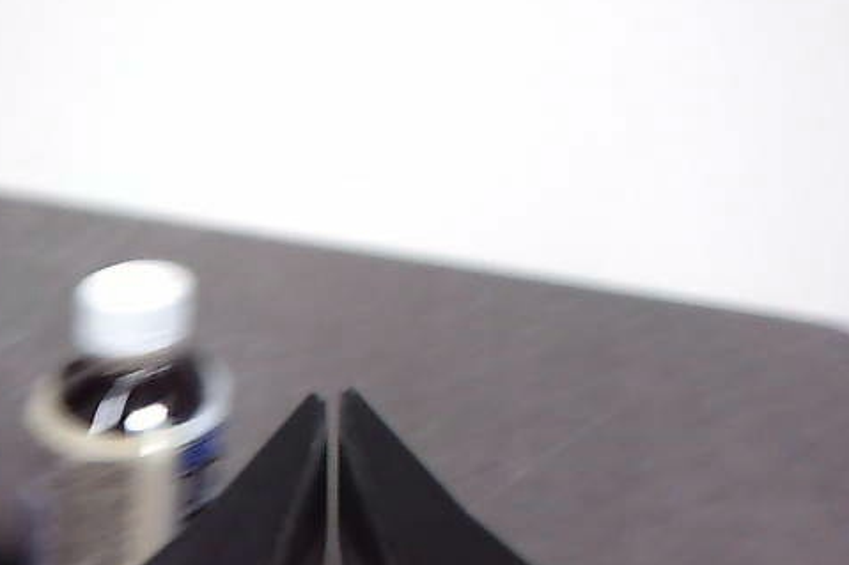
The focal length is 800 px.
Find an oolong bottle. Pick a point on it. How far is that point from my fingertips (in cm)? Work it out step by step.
Where the fingertips would meet: at (334, 419), depth ≈ 12.3 cm
Oolong bottle: at (126, 424), depth ≈ 23.7 cm
Forward = object depth − fingertip depth = 23.7 − 12.3 = 11.4 cm
Right of the fingertips ≈ -6.0 cm
Down from the fingertips ≈ 2.9 cm
Straight-line distance = √(forward² + right² + down²) = √(11.4² + (-6.0)² + 2.9²) = 13.2 cm
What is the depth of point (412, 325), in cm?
64.8
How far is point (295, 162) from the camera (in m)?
0.740
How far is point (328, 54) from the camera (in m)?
0.695
